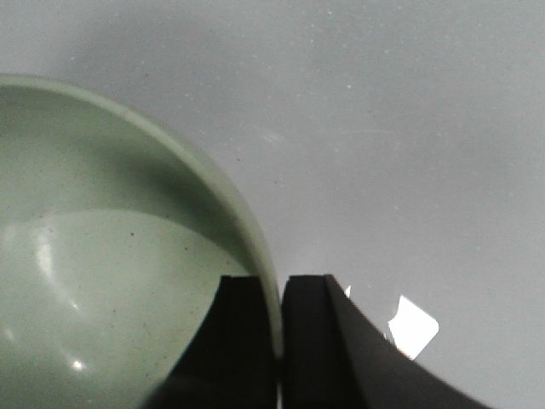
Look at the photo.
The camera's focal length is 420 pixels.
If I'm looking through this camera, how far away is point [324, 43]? Around 6.8 inches.
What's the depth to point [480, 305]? Around 6.7 inches.
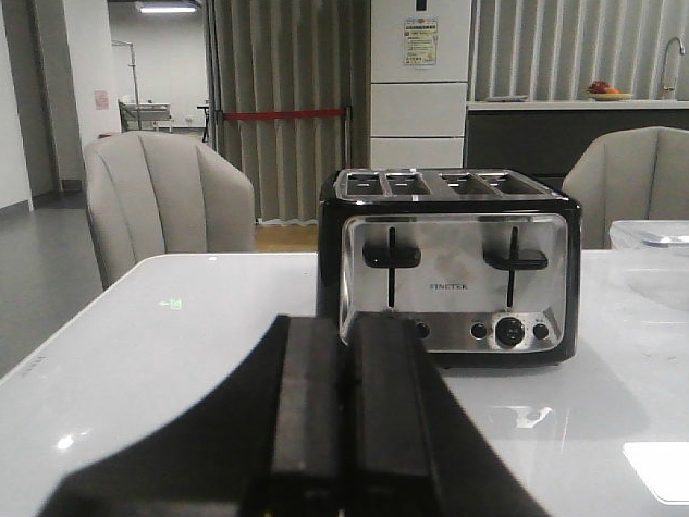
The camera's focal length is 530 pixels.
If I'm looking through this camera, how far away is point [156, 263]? Around 35.1 inches.
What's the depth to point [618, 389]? Around 20.3 inches.
